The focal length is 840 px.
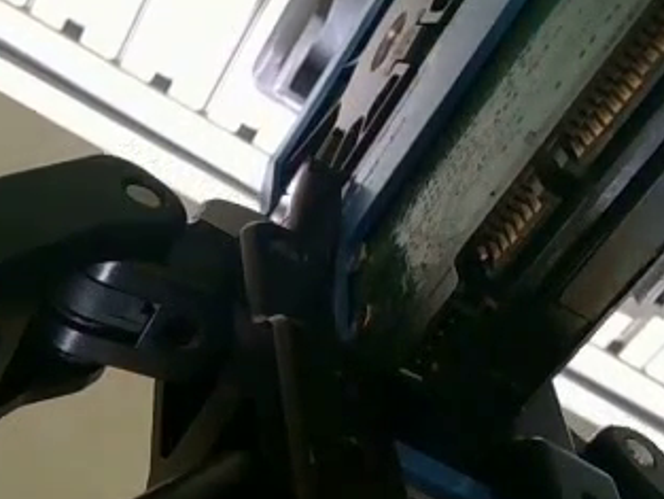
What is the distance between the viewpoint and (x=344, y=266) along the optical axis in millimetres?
128

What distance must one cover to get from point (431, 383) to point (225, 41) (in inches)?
10.31

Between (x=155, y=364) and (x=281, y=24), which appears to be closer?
(x=155, y=364)

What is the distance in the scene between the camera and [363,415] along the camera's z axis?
92 millimetres

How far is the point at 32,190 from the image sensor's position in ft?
0.334

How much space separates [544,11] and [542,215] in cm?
2.8

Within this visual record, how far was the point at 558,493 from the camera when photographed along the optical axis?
0.312 feet

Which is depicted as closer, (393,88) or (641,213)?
(641,213)

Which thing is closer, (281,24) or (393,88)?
(393,88)

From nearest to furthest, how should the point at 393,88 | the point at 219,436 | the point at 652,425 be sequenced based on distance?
the point at 219,436 → the point at 393,88 → the point at 652,425

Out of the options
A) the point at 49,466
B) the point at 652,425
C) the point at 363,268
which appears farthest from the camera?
the point at 49,466

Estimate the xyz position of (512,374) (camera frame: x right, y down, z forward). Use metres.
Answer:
(0.023, 0.016, 0.107)

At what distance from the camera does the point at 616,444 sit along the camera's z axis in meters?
0.116

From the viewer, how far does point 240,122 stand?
35.8 cm

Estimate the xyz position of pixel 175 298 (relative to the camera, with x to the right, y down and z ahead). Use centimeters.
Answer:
(-2.0, 0.6, 10.8)

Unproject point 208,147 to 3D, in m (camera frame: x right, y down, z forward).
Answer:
(-0.053, -0.044, 0.365)

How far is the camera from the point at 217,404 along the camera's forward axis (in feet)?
0.330

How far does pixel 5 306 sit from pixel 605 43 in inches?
2.82

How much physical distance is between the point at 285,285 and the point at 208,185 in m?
0.263

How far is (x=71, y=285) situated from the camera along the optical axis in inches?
4.01

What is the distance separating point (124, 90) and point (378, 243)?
258 mm

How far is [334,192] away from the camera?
0.145m
